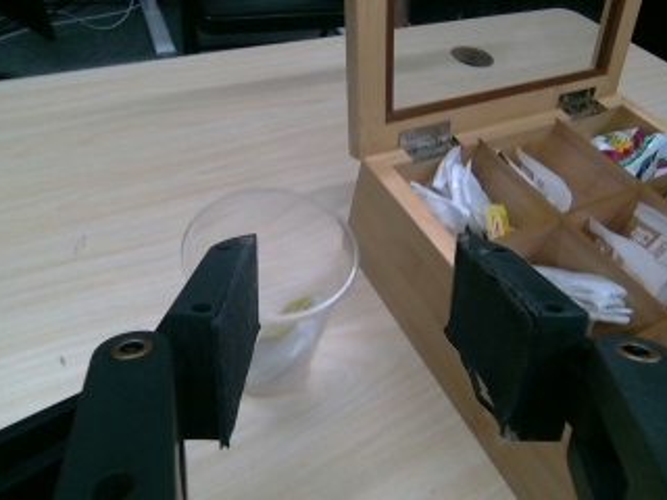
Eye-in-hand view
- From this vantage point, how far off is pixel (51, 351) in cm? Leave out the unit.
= 24.0
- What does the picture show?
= Two black gripper fingers reach over a light wood table holding a clear plastic cup and an open wooden box of packets in compartments.
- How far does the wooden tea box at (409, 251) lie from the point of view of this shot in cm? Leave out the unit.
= 24.5
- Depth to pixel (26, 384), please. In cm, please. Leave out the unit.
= 22.7
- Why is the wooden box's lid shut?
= The lid isn't shut; it is standing open.
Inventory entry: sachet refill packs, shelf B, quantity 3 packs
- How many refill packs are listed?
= The entry lists 3 packs.
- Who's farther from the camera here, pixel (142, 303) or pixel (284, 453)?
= pixel (142, 303)
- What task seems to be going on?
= The gripper seems to be moving packets between the wooden box and the clear cup.
